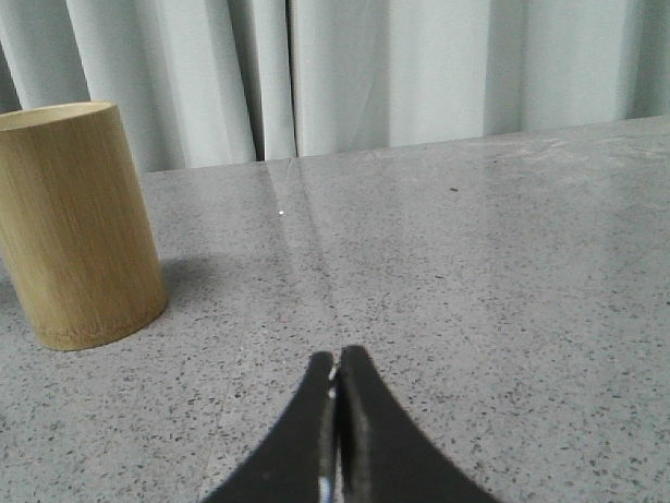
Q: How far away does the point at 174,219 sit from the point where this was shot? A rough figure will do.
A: 0.51 m
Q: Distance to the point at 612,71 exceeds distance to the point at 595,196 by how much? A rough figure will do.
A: 0.20 m
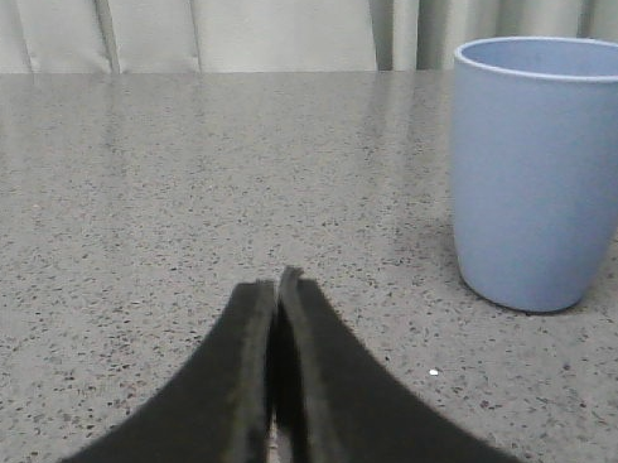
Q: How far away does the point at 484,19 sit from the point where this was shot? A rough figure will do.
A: 0.68 m
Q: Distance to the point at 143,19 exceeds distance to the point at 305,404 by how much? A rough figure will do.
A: 0.54 m
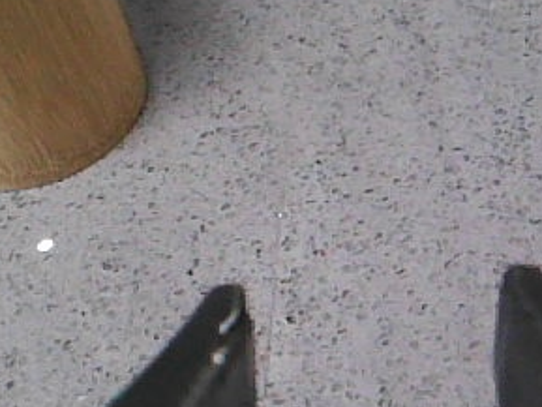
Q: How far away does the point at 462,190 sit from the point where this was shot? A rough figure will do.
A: 0.30 m
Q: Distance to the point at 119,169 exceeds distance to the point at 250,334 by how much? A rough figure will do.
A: 0.23 m
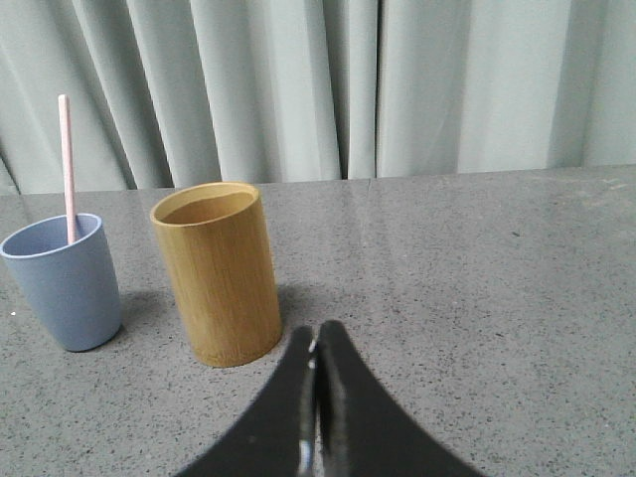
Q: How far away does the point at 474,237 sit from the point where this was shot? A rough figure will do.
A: 0.53 m
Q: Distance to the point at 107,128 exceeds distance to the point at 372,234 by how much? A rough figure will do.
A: 0.21 m
